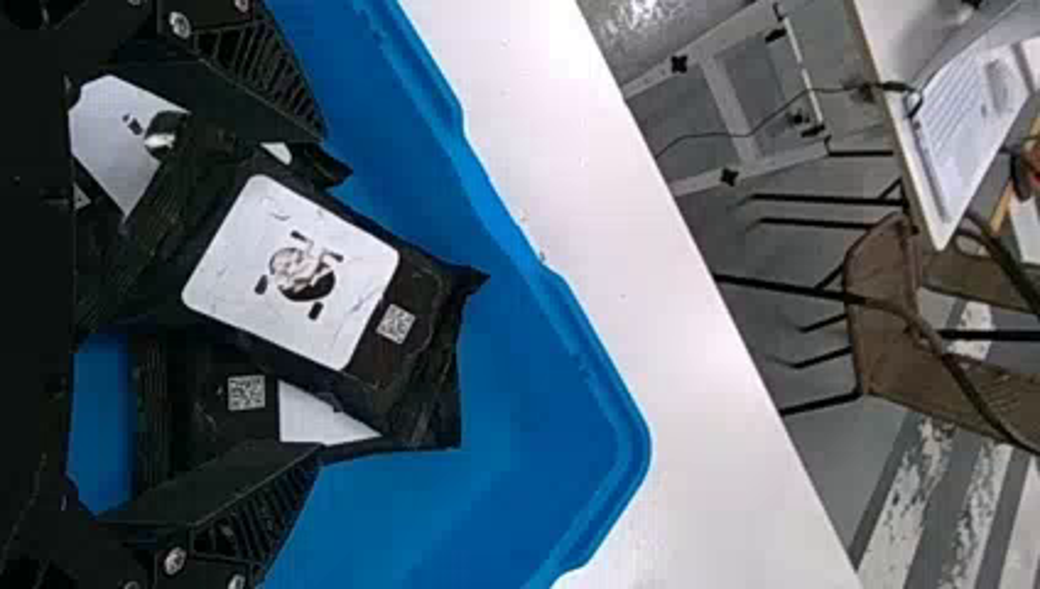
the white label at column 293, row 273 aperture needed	6.4 cm
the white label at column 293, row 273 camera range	20.6 cm
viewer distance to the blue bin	28.9 cm
